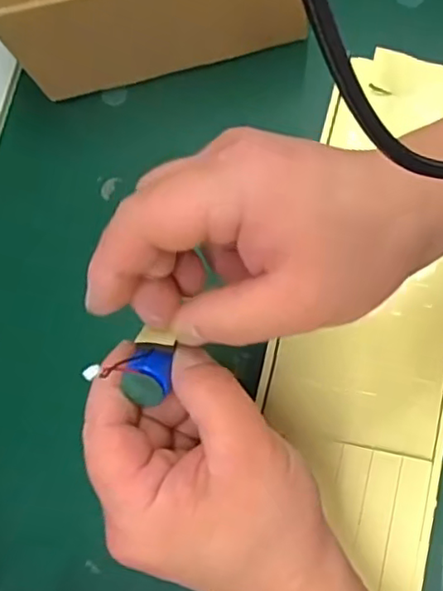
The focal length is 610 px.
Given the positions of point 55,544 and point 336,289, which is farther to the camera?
point 55,544

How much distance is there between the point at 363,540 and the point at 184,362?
0.420 ft

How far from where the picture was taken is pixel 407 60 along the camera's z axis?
368mm

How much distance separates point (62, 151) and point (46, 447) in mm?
180

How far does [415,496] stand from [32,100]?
33.3 centimetres

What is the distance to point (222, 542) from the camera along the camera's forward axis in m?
0.22

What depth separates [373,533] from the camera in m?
0.28

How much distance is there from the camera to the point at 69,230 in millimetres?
385

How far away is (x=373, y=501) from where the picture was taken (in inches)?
11.32

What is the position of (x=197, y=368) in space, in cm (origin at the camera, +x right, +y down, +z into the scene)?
(-0.8, 3.0, 24.2)

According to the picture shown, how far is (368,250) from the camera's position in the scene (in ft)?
0.69

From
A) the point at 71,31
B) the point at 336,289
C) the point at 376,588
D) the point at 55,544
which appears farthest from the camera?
the point at 71,31

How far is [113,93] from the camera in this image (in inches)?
16.48

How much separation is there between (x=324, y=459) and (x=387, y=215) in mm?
149

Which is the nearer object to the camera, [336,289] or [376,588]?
[336,289]

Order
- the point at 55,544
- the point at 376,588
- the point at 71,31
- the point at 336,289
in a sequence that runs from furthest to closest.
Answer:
the point at 71,31
the point at 55,544
the point at 376,588
the point at 336,289

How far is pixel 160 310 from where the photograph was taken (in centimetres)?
24.2

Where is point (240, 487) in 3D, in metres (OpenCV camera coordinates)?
(0.008, 0.070, 0.218)

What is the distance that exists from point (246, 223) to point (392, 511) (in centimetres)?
16.9

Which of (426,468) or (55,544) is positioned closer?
(426,468)

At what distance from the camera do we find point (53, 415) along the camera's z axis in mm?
357

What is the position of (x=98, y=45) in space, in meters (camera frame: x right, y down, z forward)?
(-0.068, -0.146, 0.390)

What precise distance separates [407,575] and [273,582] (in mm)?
86
